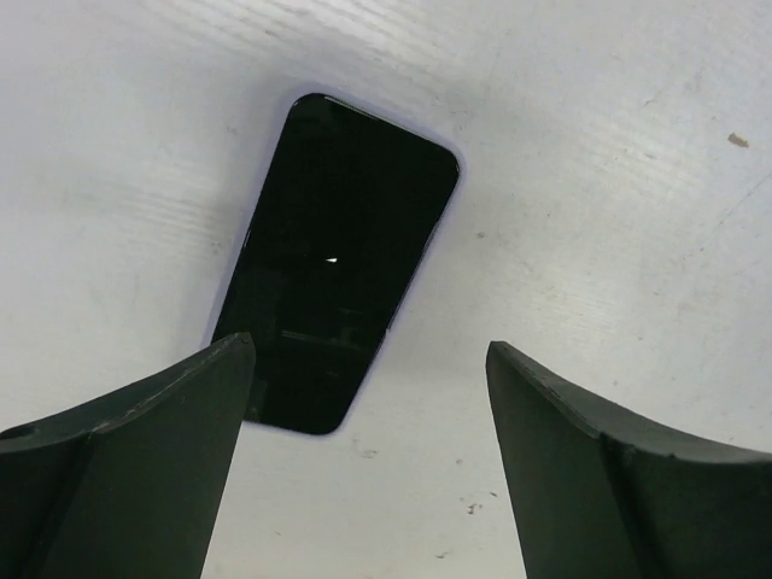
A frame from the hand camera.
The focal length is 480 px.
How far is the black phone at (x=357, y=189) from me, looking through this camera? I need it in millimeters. Around 191 mm.
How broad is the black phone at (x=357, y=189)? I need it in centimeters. 7.3 cm, roughly.
